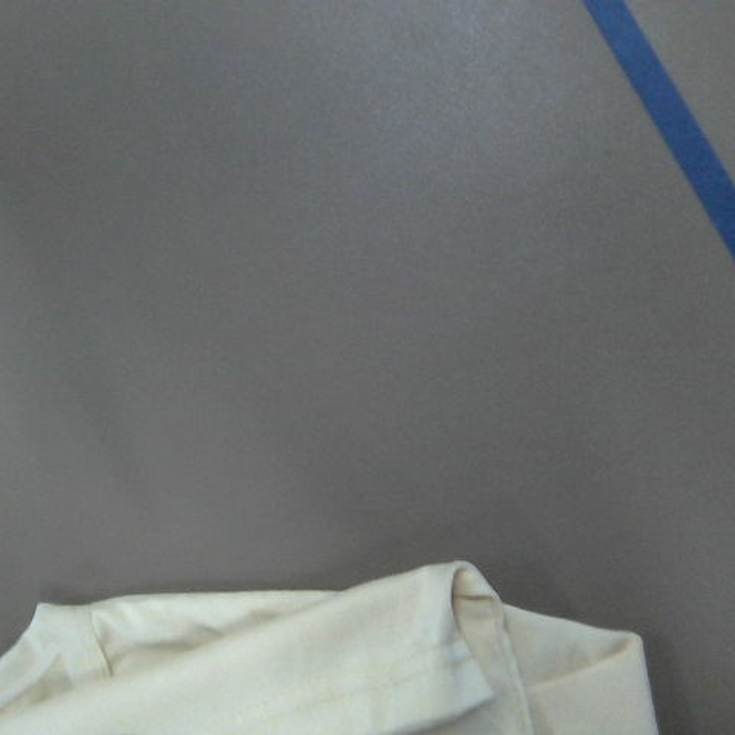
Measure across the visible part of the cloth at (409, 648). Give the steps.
True span ≈ 22.3 cm
Edges: (11, 648), (642, 648)
Span in the image = 642 − 11 = 631 px
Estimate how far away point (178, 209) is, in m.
0.26
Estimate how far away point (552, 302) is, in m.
0.22
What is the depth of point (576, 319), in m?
0.22
